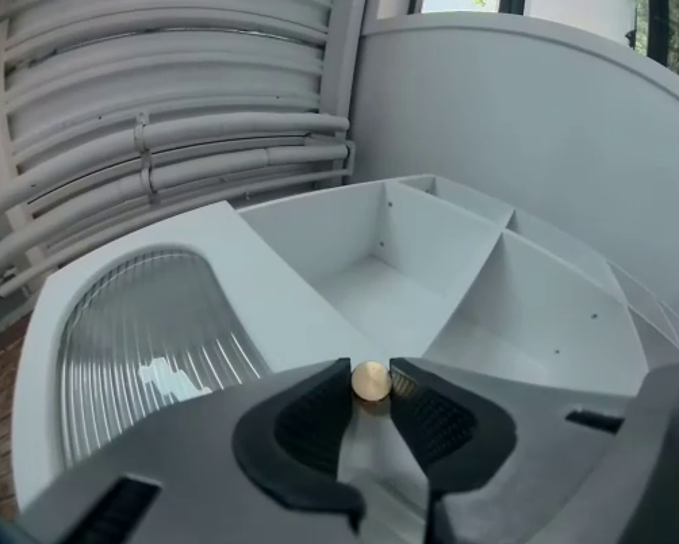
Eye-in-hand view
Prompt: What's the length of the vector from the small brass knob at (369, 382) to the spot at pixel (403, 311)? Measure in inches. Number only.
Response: 16.0

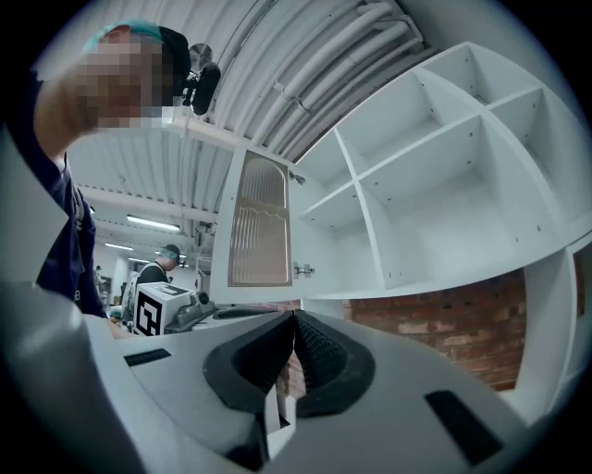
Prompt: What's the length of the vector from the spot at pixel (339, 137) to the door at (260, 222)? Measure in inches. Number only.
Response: 17.4

